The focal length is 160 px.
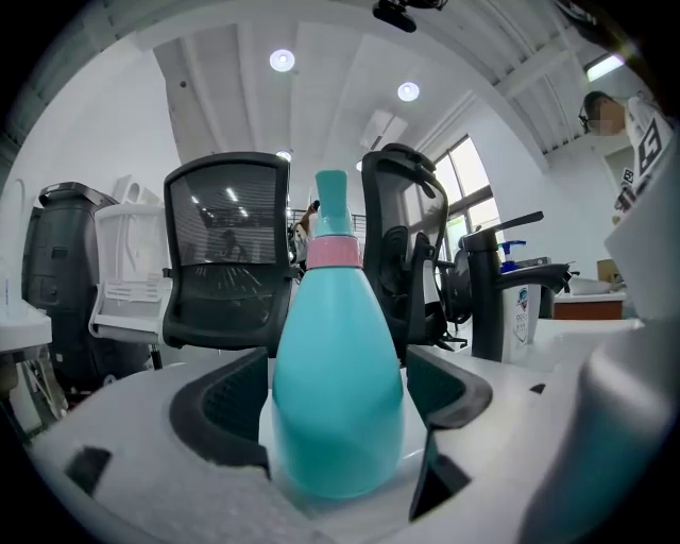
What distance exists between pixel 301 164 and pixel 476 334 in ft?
20.769

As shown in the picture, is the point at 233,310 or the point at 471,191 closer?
the point at 233,310

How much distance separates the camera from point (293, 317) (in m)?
0.087

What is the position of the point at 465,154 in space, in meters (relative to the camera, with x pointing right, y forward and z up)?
(3.302, 2.983, 3.093)

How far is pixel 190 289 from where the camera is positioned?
17.17 inches

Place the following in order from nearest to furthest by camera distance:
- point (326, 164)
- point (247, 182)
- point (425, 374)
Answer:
point (425, 374), point (247, 182), point (326, 164)

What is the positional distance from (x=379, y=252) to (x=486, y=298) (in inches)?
15.35

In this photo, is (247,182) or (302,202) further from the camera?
(302,202)

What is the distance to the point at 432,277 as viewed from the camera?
54.4cm

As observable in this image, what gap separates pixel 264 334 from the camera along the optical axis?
0.416 meters

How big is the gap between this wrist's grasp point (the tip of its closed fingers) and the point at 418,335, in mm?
462

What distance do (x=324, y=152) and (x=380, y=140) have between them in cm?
188.1

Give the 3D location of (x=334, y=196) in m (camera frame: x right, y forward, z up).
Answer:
(-0.004, 0.097, 0.049)

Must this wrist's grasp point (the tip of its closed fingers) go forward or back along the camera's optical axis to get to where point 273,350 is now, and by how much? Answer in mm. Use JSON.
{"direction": "forward", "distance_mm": 302}

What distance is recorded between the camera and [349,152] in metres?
4.712

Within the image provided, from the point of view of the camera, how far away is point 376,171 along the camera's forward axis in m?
0.468

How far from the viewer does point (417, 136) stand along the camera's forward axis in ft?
11.890

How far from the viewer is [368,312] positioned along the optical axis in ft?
0.282

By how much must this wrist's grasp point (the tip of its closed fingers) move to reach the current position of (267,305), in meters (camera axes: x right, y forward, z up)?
(-0.232, 0.354, -0.049)

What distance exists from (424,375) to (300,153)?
6.259m

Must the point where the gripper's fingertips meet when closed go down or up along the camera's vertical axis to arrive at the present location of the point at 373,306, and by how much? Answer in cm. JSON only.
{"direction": "up", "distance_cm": 3.3}

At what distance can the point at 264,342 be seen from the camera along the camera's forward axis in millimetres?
408

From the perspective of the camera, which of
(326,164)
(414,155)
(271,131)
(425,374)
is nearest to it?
(425,374)

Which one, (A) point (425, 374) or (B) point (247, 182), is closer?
(A) point (425, 374)

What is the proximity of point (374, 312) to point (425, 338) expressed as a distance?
514 millimetres

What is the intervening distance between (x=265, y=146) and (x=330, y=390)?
620.3cm

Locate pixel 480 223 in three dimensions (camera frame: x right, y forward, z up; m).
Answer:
(3.452, 3.097, 1.193)
